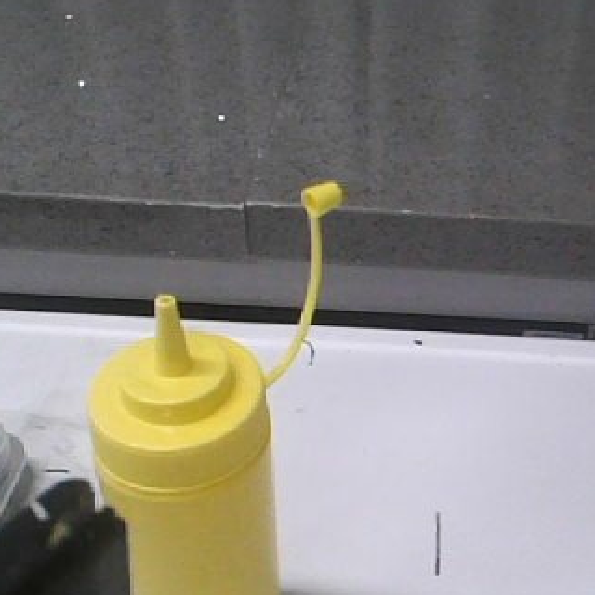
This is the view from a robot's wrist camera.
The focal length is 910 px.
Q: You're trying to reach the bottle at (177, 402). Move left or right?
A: left
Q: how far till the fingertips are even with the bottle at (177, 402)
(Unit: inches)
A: 7 inches
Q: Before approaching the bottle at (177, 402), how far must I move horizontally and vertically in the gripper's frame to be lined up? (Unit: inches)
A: left: 3 inches / down: 3 inches
